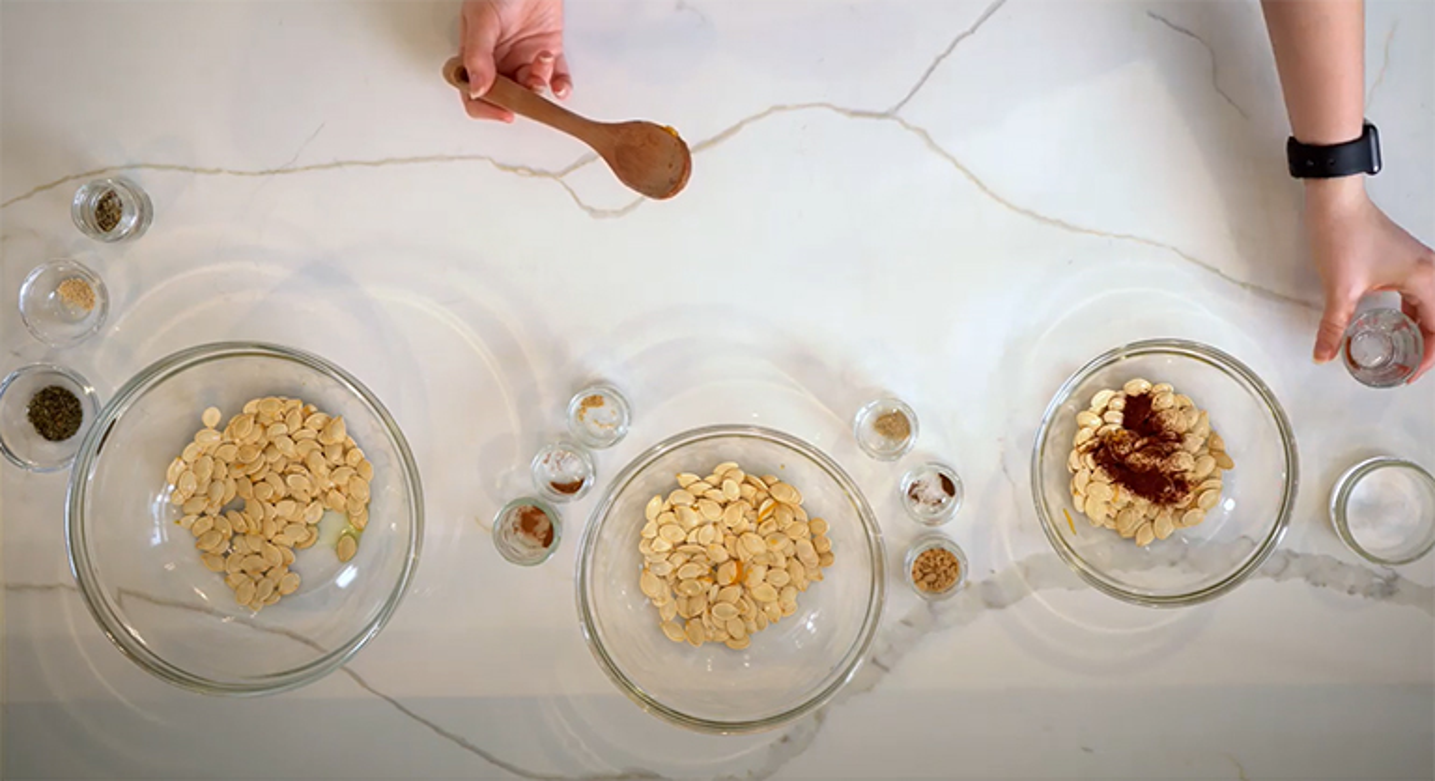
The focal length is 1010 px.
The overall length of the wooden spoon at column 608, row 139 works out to 18.0 cm.
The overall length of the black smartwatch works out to 6.5 cm.
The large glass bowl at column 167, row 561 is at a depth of 75.7 cm.
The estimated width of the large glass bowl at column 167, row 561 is 26.1 cm.
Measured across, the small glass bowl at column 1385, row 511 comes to 8.5 cm.
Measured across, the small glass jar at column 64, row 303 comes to 6.6 cm.
